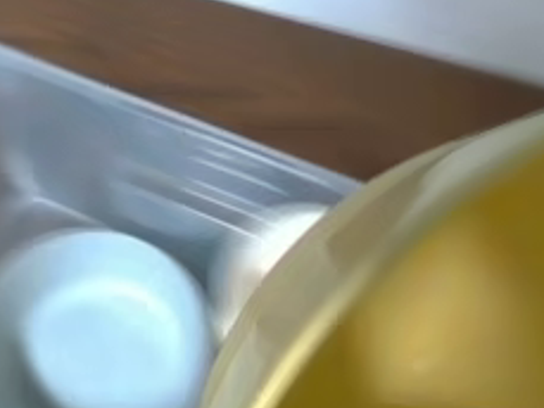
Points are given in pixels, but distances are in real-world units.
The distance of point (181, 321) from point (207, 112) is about 15 centimetres.
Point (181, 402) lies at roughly 40 centimetres from the camera.
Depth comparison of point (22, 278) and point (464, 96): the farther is point (464, 96).
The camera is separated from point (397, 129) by 50 centimetres.
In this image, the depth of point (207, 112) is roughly 50 centimetres.
